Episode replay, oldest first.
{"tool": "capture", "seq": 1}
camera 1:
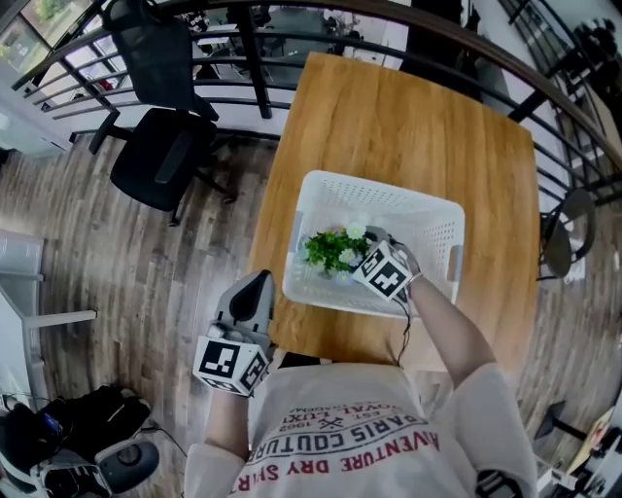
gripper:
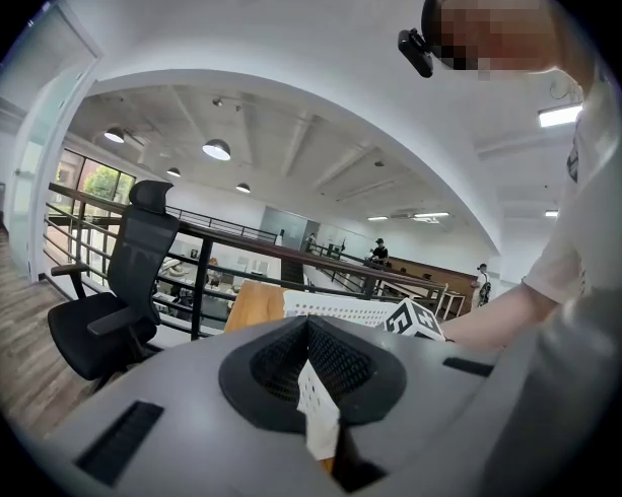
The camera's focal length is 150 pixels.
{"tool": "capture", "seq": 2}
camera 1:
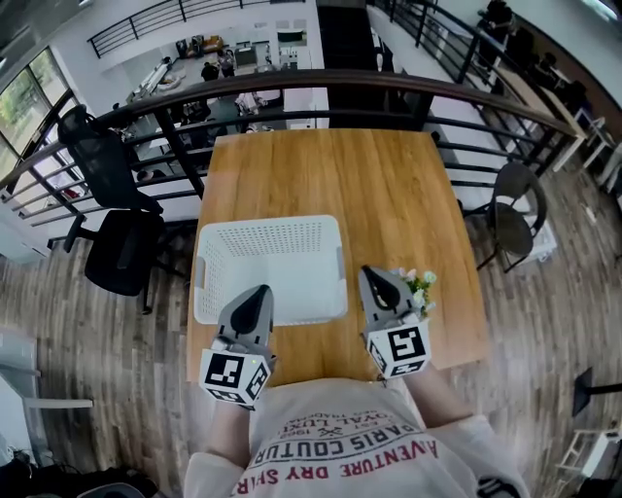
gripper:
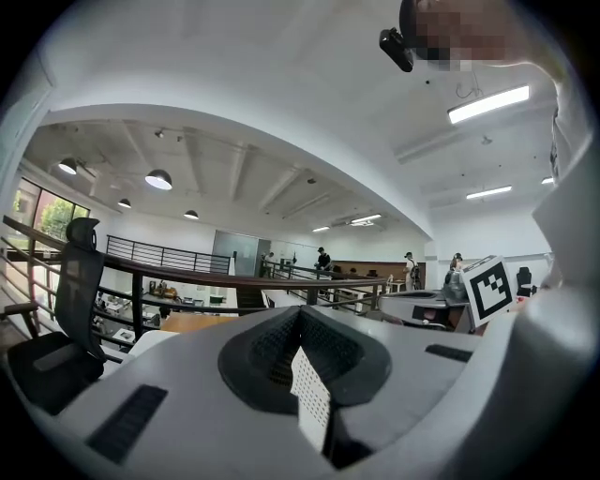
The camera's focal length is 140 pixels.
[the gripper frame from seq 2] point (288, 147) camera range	1.2 m.
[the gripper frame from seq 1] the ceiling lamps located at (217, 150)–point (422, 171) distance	3.0 m.
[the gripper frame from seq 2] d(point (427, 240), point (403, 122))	3.8 m.
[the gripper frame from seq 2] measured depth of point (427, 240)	3.7 m.
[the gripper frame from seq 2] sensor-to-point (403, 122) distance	1.8 m.
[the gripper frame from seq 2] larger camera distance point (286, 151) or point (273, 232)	Point (273, 232).
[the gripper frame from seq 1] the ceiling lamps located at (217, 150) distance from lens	2.1 m.
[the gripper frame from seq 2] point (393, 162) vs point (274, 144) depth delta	1.3 m.
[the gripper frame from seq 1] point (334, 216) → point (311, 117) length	4.3 m.
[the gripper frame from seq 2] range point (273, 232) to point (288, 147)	5.5 m.
